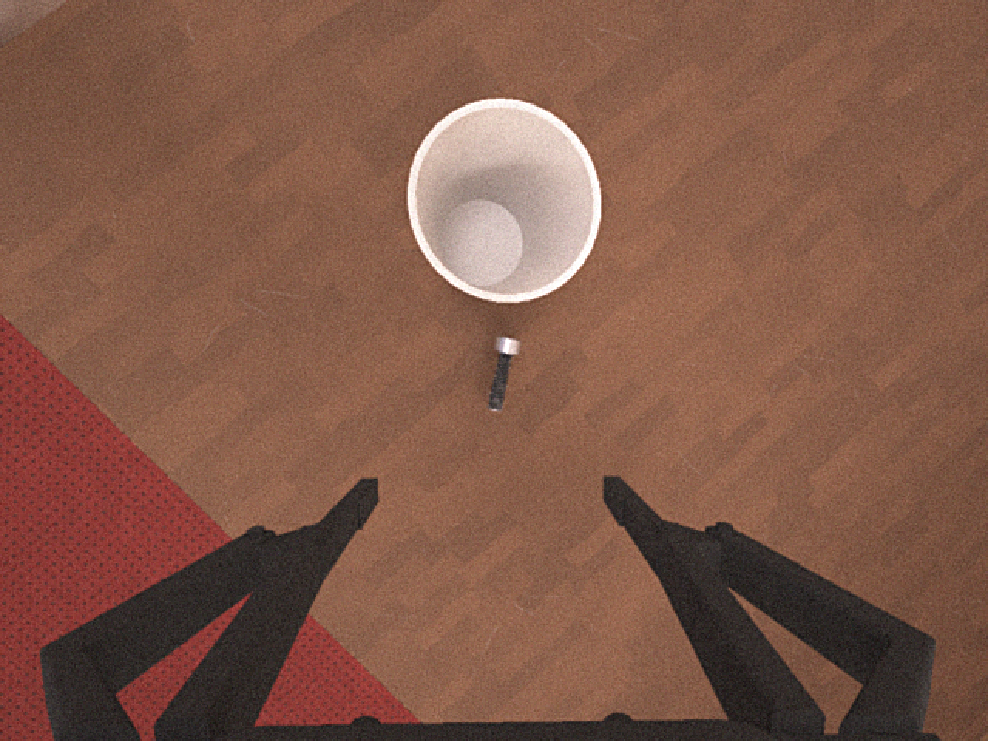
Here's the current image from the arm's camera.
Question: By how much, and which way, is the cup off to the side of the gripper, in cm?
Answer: Right 0.8 centimetres

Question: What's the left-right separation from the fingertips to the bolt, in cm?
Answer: Right 0.7 centimetres

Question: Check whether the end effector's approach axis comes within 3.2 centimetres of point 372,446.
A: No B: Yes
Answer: A

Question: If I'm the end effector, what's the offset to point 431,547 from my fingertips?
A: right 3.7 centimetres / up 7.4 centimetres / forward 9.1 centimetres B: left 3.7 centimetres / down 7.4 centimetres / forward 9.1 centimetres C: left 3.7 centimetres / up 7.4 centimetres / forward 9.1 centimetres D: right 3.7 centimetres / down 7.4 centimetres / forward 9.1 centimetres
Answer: B

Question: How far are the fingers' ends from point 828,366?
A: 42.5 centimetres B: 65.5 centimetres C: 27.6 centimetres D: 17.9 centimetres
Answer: C

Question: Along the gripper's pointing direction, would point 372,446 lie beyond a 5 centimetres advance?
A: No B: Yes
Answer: B

